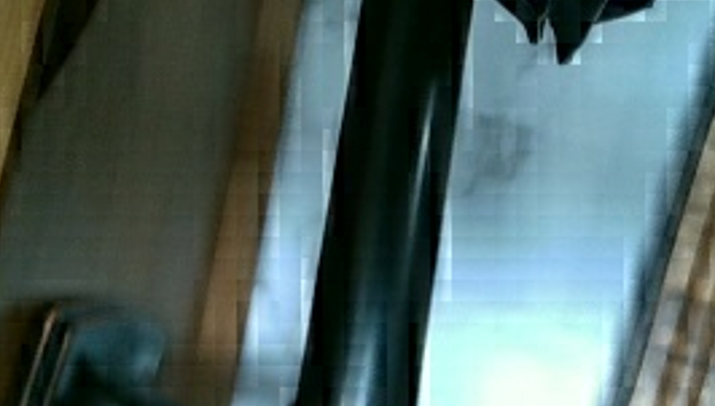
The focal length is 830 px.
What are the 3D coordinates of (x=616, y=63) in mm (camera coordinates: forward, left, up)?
(224, -71, 38)

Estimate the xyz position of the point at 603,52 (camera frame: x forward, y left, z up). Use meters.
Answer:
(0.225, -0.068, 0.041)

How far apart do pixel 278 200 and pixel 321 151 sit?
0.68 inches

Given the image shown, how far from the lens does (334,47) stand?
22.7 centimetres

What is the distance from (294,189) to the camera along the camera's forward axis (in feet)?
0.725

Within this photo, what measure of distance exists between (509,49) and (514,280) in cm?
6.4

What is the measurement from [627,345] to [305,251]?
8.6 cm

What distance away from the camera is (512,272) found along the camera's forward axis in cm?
21.7

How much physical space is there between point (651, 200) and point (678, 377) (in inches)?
1.80

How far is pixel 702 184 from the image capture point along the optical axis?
20.8 centimetres

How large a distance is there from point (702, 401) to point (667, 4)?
106 millimetres

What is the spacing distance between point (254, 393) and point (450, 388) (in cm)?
5.0

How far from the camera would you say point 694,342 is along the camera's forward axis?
20.2cm

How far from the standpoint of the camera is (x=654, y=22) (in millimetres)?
225

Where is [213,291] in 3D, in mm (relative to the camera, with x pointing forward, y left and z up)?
(208, 36, -22)

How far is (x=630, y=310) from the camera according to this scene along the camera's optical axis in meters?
0.210

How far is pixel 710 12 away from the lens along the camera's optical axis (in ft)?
0.732

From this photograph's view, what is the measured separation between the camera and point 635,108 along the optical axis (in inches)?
8.70
